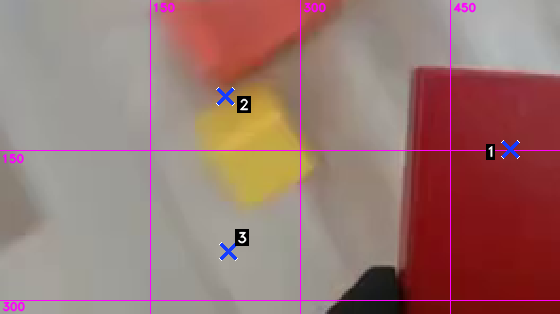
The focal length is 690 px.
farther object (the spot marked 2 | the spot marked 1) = The spot marked 2.
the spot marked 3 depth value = 10.2 inches.
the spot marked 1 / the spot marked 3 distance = 7.2 inches.
